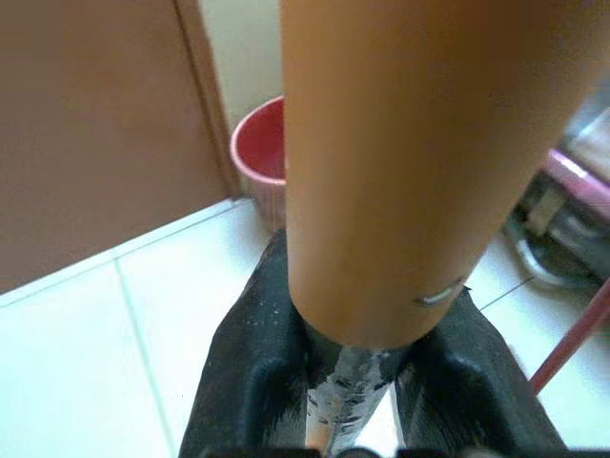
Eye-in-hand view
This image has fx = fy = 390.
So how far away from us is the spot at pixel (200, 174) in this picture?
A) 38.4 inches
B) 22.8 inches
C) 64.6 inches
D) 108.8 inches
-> A
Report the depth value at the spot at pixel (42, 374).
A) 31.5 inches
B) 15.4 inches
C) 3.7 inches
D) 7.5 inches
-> A
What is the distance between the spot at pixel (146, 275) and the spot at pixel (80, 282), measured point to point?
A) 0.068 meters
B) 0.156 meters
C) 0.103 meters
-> B
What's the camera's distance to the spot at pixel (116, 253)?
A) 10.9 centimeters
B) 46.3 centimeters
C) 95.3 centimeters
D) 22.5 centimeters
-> C
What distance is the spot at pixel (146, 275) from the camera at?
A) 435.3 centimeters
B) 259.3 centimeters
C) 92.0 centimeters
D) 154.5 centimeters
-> C
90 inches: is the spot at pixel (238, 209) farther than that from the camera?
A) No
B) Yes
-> A
